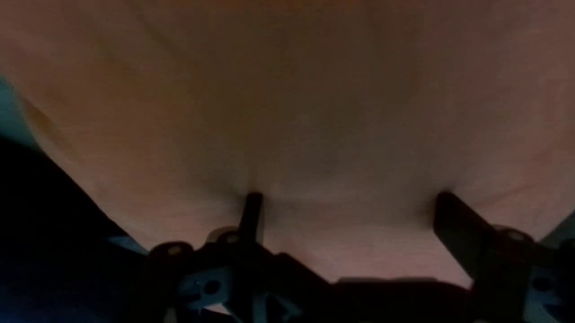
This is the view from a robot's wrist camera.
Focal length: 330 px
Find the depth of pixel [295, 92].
From where the picture was taken, pixel [295, 92] is about 12.8 centimetres away.
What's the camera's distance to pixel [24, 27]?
The distance between the camera and pixel [24, 27] comes out to 11.4 centimetres.
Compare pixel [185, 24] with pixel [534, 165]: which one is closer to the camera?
Of pixel [185, 24] and pixel [534, 165], the lower depth value goes to pixel [185, 24].
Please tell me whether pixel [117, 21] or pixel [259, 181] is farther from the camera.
Comparing pixel [117, 21] with pixel [259, 181], the object at greater depth is pixel [259, 181].
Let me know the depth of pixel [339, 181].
Pixel [339, 181] sits 15.4 centimetres from the camera.
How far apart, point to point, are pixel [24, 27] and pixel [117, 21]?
Pixel [24, 27] and pixel [117, 21] are 3.3 centimetres apart.
